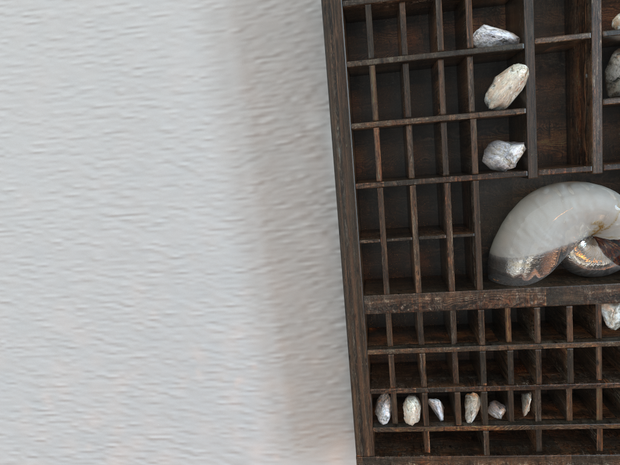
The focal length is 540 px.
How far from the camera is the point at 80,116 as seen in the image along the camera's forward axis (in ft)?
1.58

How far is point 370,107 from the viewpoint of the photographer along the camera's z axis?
43 centimetres

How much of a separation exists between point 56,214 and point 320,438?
0.32 meters

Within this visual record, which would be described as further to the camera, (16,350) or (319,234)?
(16,350)

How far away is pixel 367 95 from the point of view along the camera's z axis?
43 cm

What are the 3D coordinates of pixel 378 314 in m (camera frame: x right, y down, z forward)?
(0.06, 0.07, 0.45)

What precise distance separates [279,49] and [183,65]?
0.09m

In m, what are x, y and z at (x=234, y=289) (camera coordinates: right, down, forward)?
(-0.07, 0.05, 0.48)

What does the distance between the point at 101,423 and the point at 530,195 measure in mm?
430

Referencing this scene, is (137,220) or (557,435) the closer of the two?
(557,435)

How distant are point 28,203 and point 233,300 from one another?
211mm

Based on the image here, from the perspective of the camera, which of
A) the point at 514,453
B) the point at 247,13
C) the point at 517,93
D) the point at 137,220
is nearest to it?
the point at 517,93

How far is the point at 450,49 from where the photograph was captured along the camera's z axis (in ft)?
1.36

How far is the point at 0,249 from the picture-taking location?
504 mm

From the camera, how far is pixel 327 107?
453 millimetres

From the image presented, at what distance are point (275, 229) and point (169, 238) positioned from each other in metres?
0.10

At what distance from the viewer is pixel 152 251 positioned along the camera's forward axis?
49 centimetres

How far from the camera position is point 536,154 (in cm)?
37

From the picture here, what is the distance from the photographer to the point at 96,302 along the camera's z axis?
497 mm

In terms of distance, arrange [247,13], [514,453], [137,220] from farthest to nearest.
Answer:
[137,220], [247,13], [514,453]

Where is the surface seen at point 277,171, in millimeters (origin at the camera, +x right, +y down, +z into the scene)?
(-28, -50, 463)

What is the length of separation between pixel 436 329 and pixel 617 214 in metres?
0.16

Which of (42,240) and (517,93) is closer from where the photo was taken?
(517,93)
